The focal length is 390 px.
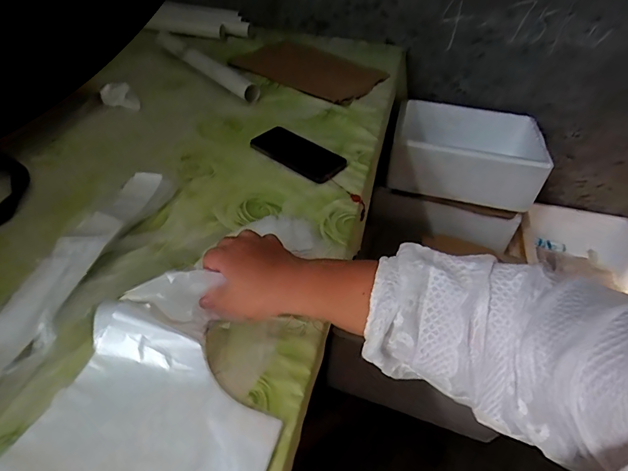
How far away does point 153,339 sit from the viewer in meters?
0.389

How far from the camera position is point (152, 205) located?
0.549 meters

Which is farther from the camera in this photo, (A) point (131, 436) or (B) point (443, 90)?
(B) point (443, 90)

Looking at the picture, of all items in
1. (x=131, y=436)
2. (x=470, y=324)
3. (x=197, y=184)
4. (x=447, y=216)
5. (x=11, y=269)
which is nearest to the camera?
(x=470, y=324)

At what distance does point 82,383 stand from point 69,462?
0.227 feet

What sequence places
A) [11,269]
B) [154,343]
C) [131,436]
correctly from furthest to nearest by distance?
1. [11,269]
2. [154,343]
3. [131,436]

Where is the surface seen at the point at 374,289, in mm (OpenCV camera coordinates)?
(54, 48, 348)

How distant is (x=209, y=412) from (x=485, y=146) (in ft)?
3.331

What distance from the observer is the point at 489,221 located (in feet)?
3.467

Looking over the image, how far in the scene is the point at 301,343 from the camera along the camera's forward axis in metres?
0.418

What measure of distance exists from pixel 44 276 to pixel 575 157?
138.6 centimetres

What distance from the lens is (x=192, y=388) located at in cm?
37.3

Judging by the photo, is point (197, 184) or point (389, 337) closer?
point (389, 337)

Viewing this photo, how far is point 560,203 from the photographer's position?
136.2cm

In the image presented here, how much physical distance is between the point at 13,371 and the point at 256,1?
1015mm

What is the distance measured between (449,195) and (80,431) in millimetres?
936

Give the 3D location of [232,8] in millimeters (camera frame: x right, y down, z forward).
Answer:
(-220, -615, 1049)

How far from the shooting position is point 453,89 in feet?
3.660

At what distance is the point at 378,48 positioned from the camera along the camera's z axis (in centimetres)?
102.7

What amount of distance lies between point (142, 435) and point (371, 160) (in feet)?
1.710

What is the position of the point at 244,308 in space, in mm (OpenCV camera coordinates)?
(-72, 76, 400)

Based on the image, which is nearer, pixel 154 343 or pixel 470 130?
pixel 154 343

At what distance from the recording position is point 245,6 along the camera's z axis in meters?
1.045
